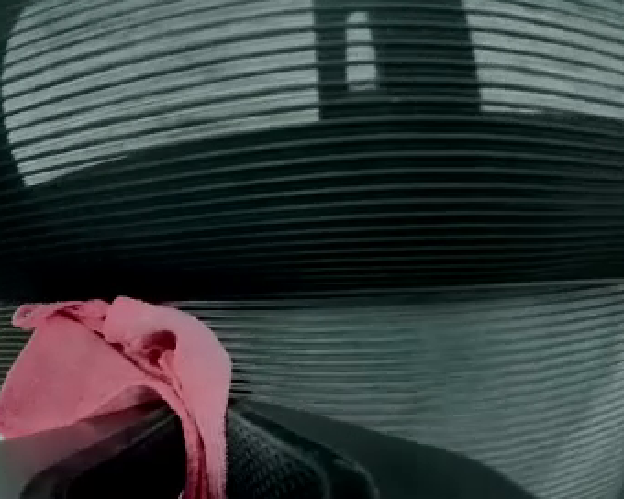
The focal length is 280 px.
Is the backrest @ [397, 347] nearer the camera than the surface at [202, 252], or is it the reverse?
the surface at [202, 252]

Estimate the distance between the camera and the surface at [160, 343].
around 8.5 centimetres

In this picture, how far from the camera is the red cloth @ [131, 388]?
around 7.7 centimetres

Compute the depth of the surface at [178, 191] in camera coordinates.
around 7.3 centimetres

